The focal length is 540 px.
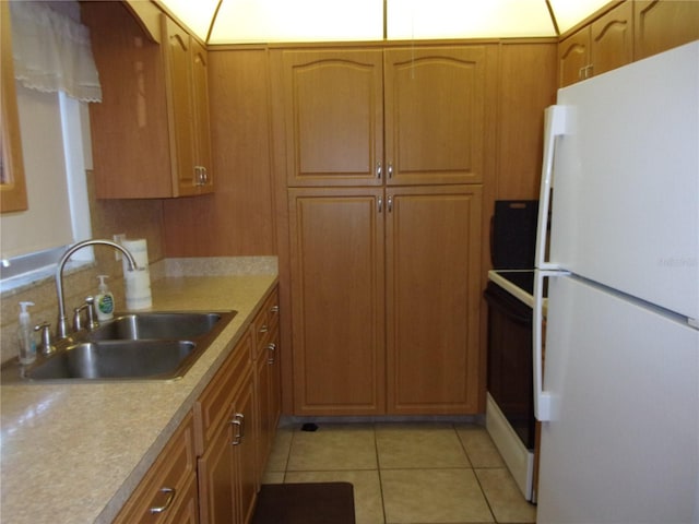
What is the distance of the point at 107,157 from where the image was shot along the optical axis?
87.4 inches

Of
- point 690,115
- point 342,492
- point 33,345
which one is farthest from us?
point 342,492

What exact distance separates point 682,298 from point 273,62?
7.65 feet

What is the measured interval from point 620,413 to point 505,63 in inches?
82.1

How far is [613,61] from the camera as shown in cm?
219

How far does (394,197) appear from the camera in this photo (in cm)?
291

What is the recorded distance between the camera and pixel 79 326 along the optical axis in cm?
187

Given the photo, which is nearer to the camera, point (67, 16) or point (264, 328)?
point (67, 16)

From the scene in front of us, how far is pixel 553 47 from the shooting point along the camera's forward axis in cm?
282

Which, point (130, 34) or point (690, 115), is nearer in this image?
point (690, 115)

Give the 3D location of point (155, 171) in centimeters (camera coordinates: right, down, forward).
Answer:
(-80, -37, 223)

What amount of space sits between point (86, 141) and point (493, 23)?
210cm

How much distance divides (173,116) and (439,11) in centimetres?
155

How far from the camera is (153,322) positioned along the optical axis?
2.15 m

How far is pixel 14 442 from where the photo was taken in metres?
1.09

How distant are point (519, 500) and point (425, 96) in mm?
1996

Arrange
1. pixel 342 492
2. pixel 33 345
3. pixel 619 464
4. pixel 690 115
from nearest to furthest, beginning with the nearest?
1. pixel 690 115
2. pixel 619 464
3. pixel 33 345
4. pixel 342 492

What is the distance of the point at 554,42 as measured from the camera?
9.25 ft

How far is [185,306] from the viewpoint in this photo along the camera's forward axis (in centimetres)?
227

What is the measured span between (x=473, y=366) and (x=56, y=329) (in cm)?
211

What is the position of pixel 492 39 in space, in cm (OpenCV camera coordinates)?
(73, -115, 280)

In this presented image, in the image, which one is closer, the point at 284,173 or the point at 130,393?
the point at 130,393

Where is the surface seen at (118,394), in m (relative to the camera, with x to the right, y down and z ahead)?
(-0.57, 0.33, 1.33)
